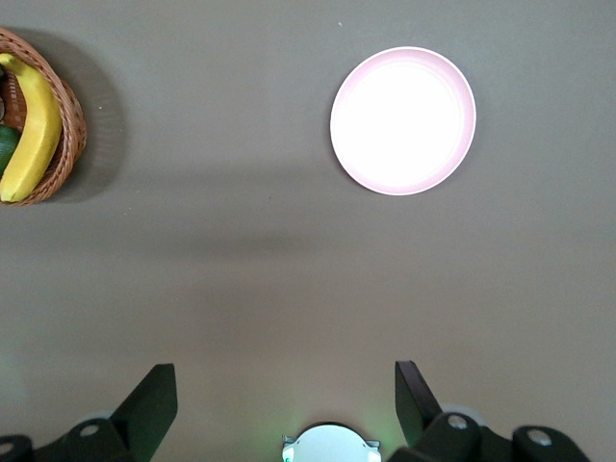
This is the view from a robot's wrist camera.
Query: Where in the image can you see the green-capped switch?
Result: I don't see a green-capped switch.
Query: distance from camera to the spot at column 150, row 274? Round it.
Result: Around 63cm.
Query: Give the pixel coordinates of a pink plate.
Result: column 401, row 121
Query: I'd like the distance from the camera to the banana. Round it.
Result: It's about 52cm away.
